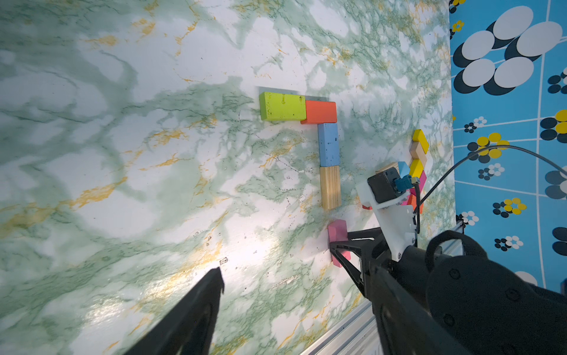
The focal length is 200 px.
Prompt: Okay, the spot at (254, 125) versus the spot at (304, 65): which one's closer to the camera?
Response: the spot at (254, 125)

Prompt: If I drew a straight line from the spot at (508, 273) to the spot at (311, 202), how long would it be, in m?
Response: 0.200 meters

Prompt: Based on this photo, what's the distance between the spot at (304, 65) and the spot at (465, 145), in m?
Response: 0.685 meters

Prompt: How far is the spot at (398, 12) located from the spot at (254, 125), in m?
Response: 0.442 meters

Prompt: Compared with the spot at (311, 202), is the spot at (465, 145) closer to the camera?
Response: no

